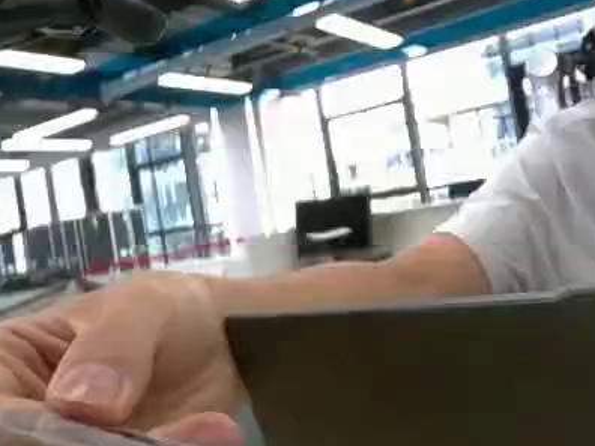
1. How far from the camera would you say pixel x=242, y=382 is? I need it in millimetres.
270 mm
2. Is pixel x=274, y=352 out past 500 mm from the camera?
no
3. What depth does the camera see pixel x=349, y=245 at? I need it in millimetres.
2965 mm
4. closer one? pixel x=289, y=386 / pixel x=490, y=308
pixel x=490, y=308
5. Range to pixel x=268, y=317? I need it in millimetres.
257 mm
